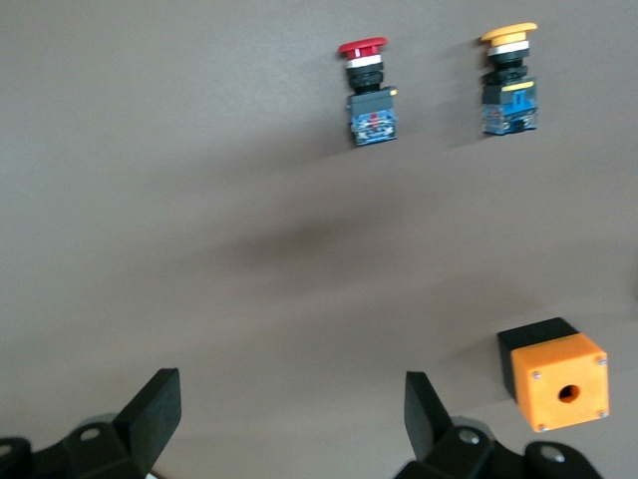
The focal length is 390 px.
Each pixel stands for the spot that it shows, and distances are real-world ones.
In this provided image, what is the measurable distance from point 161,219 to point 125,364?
0.171 meters

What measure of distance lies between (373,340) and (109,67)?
348mm

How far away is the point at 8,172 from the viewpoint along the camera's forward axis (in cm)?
33.6

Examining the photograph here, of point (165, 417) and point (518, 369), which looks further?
point (518, 369)

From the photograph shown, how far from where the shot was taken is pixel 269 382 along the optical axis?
41.9 centimetres

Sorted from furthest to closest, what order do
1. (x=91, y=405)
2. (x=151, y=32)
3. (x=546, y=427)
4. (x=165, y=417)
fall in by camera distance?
(x=91, y=405)
(x=546, y=427)
(x=151, y=32)
(x=165, y=417)

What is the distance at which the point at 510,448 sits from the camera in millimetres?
465

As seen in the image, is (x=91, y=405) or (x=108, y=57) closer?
(x=108, y=57)

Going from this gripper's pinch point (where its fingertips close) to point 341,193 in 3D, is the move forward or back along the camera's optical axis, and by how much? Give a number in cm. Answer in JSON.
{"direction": "forward", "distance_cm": 18.9}

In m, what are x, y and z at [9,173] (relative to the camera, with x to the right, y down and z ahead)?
(-0.274, -0.060, 0.336)

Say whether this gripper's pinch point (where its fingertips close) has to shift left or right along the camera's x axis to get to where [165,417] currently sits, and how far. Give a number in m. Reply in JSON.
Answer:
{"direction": "left", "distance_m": 0.045}

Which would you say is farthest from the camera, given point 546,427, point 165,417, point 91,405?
point 91,405

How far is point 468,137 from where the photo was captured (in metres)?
0.340

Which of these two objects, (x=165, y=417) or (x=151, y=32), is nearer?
(x=165, y=417)

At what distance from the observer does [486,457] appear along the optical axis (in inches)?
3.83

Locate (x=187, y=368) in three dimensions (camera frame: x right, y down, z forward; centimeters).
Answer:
(-14.3, 13.6, 41.0)

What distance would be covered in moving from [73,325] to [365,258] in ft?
0.993

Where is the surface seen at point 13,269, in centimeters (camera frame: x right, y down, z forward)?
(-29.5, 2.8, 36.6)

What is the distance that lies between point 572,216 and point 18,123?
1.659 ft

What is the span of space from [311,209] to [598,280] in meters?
0.305

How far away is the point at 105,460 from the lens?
0.096 meters

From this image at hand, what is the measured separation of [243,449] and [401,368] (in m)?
0.209

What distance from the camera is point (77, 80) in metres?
0.313

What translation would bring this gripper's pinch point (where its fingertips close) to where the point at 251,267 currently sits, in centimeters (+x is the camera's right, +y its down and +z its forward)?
(-5.7, -3.4, 21.0)

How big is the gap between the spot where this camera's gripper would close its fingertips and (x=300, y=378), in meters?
0.270

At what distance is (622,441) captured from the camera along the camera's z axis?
0.468 m

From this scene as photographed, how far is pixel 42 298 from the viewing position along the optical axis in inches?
14.85
